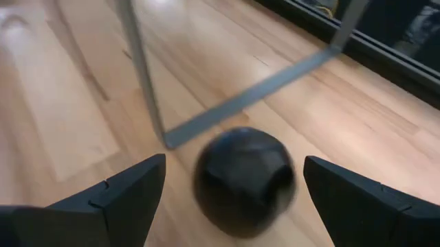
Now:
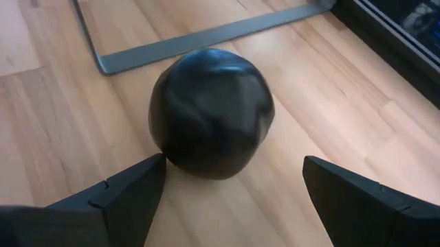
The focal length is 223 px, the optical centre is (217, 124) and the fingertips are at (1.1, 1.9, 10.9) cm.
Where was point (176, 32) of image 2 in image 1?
[215, 98]
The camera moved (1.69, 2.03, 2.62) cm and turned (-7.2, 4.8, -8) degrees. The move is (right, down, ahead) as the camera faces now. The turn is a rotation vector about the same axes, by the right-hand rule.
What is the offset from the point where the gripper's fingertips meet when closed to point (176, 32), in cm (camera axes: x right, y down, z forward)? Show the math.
Match in image 1: (215, 98)
Lens distortion: small
With the camera's turn undone = (215, 98) rotated by (7.2, -4.8, 8) degrees = (202, 68)
Shift in y = 68 - 32 = 36 px
Pixels from centre = 68 - 124 = -56 px
Depth = (focal length × move down - pixels from centre × move ahead) / shift = (223 × 2.03 - (-56) × 2.62) / 36 = (452.69 - (-146.72)) / 36 = 599.41 / 36 = 16.7 cm
Right of the camera = (x - centre x) × depth / focal length = (176 - 217) × 16.7 / 223 = -3.1 cm
Down from the camera = (y - centre y) × depth / focal length = (32 - 124) × 16.7 / 223 = -6.9 cm
Offset = (right, down, depth) - fingertips = (-3.1, -6.9, 16.7) - (1.1, 1.9, 10.9) = (-4.2, -8.8, 5.8) cm
If I closed now, would that point be between the fingertips? no
